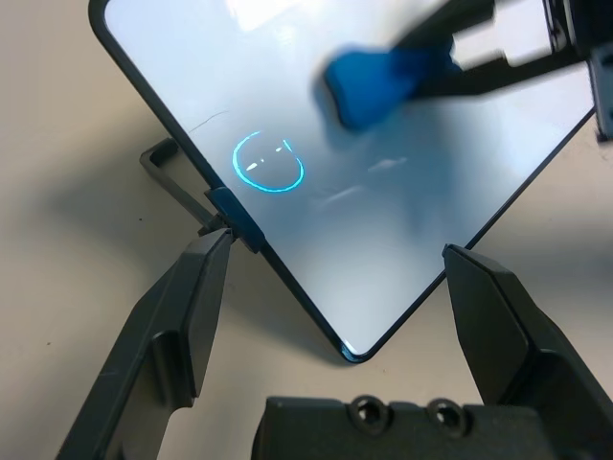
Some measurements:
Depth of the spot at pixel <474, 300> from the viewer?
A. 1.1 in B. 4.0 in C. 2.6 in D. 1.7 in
B. 4.0 in
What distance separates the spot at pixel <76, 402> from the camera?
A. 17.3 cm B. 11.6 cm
A. 17.3 cm
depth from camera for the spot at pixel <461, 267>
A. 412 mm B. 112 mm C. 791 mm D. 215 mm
B. 112 mm
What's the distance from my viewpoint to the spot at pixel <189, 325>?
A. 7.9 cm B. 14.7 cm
A. 7.9 cm
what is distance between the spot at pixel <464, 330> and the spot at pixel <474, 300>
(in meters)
0.011 m.
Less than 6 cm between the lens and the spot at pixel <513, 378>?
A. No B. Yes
A. No
